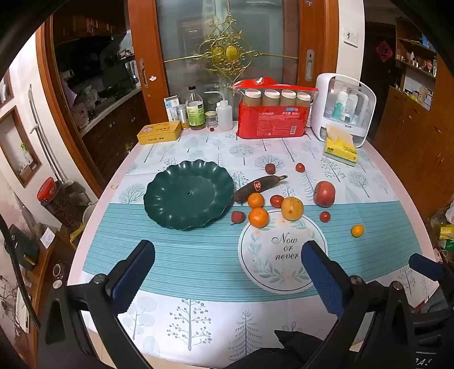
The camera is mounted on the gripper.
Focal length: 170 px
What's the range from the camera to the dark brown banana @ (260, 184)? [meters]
About 0.439m.
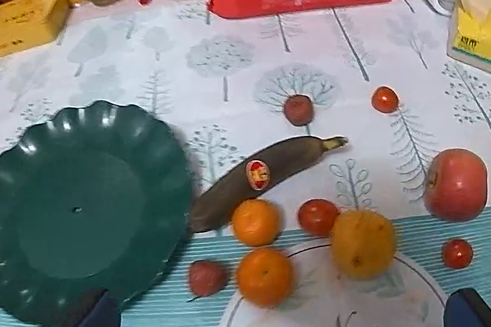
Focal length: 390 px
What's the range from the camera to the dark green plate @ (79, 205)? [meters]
About 0.340m.
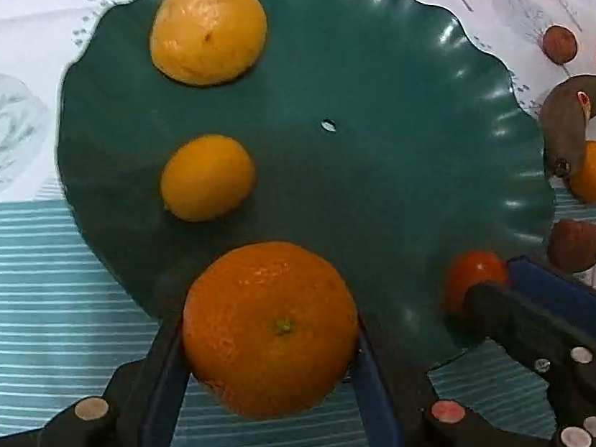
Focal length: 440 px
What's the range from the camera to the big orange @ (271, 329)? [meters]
About 0.096m.
